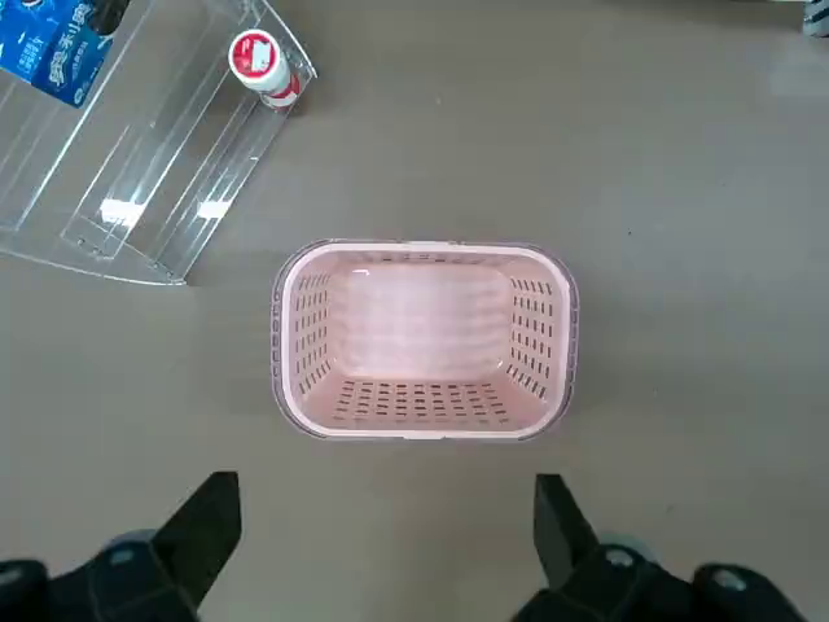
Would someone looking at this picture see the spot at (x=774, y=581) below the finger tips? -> yes
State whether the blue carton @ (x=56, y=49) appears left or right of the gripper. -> left
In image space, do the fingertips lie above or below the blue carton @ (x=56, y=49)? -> below
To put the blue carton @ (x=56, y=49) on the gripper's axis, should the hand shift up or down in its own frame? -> up
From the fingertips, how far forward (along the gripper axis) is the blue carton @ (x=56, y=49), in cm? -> ~25.3 centimeters
